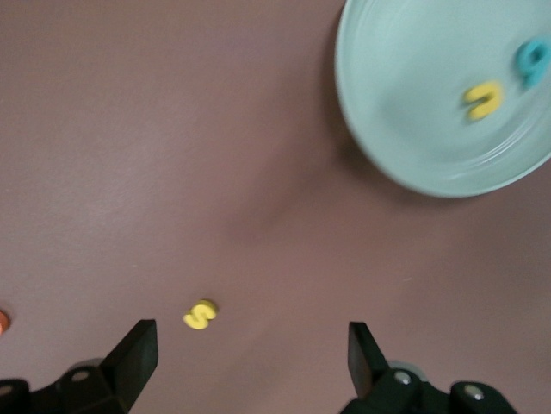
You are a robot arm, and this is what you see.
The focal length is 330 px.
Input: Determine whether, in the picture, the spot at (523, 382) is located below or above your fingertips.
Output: below
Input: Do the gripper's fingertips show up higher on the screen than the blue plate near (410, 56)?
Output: no
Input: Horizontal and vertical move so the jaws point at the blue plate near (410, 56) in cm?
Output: right 11.1, up 16.2
